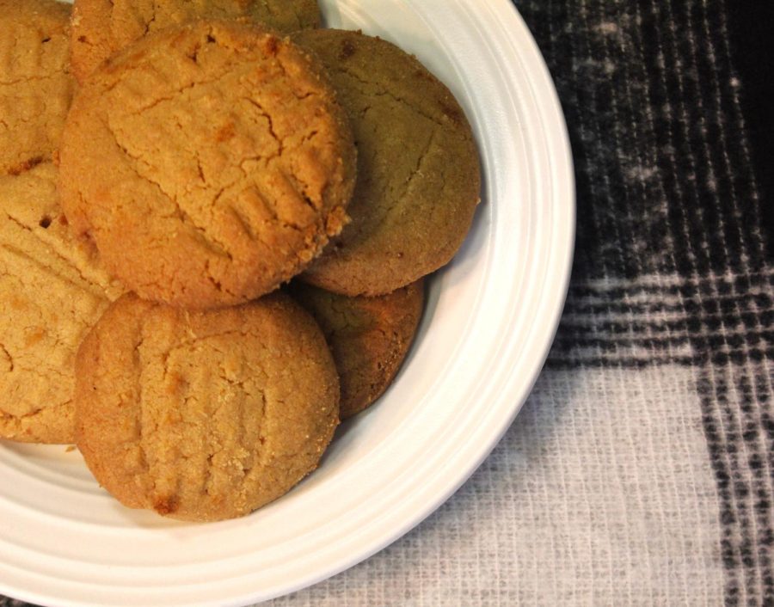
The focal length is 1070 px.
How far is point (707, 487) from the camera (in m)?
0.292
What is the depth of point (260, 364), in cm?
25.6
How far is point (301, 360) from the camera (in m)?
0.257
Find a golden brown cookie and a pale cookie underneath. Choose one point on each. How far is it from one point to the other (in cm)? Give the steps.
Golden brown cookie: pixel (207, 164), depth ≈ 23.5 cm
Pale cookie underneath: pixel (396, 166), depth ≈ 25.7 cm
Gap in the image plane ≈ 4.1 cm
Depth gap = 25.7 − 23.5 = 2.2 cm
Straight-line distance = √(gap in the image plane² + depth gap²) = √(4.1² + 2.2²) = 4.7 cm
